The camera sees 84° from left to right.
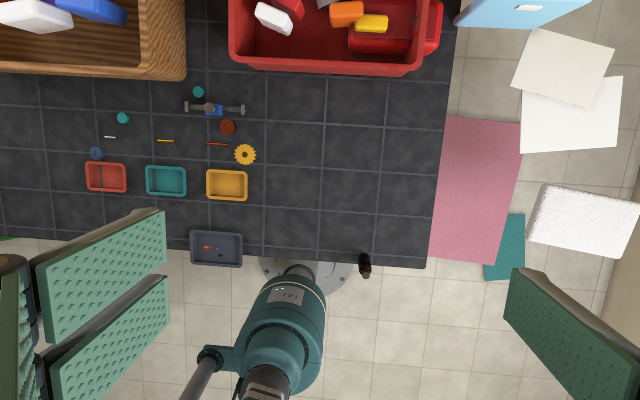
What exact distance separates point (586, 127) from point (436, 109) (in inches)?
18.71

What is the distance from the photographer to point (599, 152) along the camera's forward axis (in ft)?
6.024

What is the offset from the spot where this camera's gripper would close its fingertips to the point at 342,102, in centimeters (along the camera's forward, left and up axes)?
(100.1, -6.8, 36.2)

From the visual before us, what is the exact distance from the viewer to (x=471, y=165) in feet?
6.131

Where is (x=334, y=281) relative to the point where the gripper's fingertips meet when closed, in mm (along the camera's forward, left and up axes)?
(1877, -77, -433)

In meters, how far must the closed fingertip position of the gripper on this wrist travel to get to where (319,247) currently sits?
1.129

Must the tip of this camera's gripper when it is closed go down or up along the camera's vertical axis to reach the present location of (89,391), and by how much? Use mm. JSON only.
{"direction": "down", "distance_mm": 29}

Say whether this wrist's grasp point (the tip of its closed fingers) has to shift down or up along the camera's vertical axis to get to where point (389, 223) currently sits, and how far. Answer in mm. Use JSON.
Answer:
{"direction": "down", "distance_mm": 45}

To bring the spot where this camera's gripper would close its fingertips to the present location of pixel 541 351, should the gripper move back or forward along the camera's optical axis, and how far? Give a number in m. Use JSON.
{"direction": "back", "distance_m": 0.032}

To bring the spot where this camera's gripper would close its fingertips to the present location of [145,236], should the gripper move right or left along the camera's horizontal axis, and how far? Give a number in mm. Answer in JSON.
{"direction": "left", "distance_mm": 82}

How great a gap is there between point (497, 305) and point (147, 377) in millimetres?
2267

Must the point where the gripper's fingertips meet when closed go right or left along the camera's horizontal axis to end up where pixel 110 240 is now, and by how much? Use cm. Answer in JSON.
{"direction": "left", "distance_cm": 8.4}

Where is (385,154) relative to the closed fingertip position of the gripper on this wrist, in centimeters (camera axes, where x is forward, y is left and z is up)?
(103.0, -21.6, 19.3)

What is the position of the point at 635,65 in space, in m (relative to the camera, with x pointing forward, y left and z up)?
(1.734, -1.547, 0.660)

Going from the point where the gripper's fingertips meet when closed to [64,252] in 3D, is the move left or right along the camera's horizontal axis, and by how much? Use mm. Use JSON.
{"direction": "left", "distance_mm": 89}

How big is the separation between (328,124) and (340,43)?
254mm

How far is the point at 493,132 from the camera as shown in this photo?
1824 mm

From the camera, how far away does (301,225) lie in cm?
127.8

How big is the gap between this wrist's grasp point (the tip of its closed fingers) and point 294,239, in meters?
1.130

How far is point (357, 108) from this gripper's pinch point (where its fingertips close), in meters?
1.065
